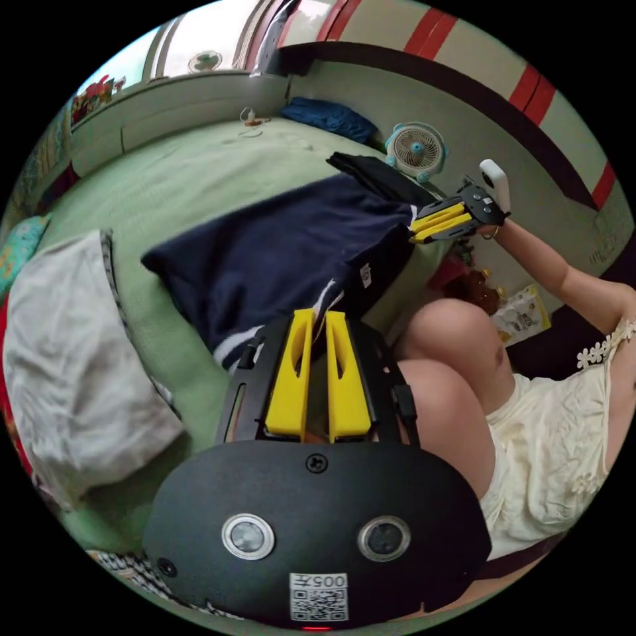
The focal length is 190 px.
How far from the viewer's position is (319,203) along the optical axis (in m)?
0.370

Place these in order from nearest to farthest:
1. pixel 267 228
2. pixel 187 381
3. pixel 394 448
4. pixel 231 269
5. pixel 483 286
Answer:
pixel 394 448 < pixel 187 381 < pixel 231 269 < pixel 267 228 < pixel 483 286

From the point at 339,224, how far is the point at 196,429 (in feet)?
1.371

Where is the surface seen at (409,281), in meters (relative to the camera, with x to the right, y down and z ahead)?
(0.184, -0.087, 0.361)

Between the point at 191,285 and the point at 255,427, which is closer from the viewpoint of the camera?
the point at 255,427

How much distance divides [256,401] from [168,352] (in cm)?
20.7

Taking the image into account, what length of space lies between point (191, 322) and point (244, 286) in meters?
0.088

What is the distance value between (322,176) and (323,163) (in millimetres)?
121

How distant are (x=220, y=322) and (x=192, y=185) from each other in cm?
39.6

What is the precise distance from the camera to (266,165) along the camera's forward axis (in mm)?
415

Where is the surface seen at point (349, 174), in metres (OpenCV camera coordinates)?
(0.085, -0.459, 0.468)

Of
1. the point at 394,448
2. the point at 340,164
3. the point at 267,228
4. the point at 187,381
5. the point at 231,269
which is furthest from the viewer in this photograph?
the point at 340,164

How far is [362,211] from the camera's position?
38.0 centimetres

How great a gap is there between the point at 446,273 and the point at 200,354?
130.1cm

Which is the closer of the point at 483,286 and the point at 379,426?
the point at 379,426

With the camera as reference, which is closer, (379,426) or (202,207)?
(379,426)

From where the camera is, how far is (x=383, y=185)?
0.437m

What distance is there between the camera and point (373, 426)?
6.5 cm

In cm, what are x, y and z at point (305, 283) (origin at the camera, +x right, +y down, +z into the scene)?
(-2.5, -5.8, 26.9)

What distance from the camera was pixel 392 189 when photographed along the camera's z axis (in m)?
0.429

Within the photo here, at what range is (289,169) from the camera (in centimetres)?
42.4

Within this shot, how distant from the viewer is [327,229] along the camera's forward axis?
34.1 centimetres

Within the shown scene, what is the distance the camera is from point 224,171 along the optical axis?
1.188ft
